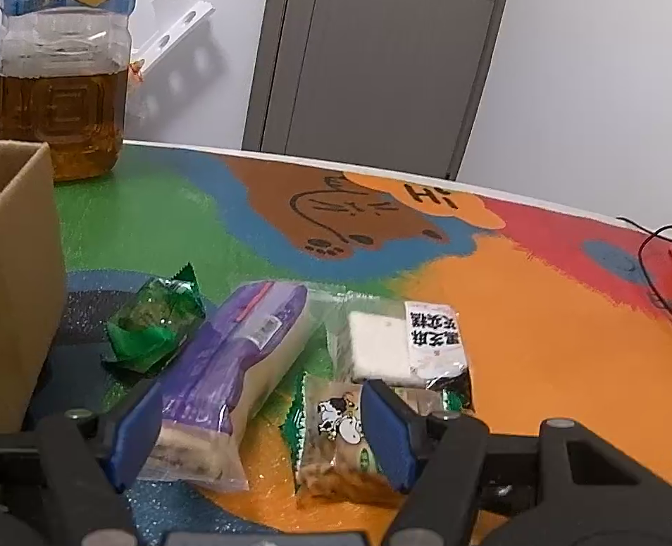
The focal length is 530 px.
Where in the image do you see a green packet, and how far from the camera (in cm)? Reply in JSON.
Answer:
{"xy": [152, 323], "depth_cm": 21.0}

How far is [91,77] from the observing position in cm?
33.4

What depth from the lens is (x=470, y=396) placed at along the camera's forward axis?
0.247 metres

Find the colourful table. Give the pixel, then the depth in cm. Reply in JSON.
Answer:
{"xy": [584, 330], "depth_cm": 36.0}

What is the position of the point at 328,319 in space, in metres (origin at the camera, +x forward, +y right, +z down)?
(0.263, -0.004, 0.023)

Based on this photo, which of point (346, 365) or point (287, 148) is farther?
point (287, 148)

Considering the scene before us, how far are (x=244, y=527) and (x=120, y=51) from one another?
335 mm

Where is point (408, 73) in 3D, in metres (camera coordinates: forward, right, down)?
(1.837, 0.285, -0.733)

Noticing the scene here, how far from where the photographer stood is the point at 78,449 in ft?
0.260

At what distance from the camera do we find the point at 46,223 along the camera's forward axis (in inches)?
7.09

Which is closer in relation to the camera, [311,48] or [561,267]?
[561,267]

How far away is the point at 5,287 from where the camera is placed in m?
0.139

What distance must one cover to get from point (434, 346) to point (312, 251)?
0.455ft

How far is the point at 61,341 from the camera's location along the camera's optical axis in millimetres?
228

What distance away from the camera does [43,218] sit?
175 mm

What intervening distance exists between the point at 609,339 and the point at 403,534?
0.355m

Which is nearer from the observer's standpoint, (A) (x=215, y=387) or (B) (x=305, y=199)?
(A) (x=215, y=387)

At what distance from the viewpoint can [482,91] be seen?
189.9 cm

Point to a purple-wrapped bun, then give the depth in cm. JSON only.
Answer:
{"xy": [226, 380], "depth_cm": 19.1}

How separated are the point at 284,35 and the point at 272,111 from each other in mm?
286

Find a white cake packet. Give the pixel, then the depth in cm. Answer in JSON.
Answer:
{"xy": [401, 341], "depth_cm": 25.5}
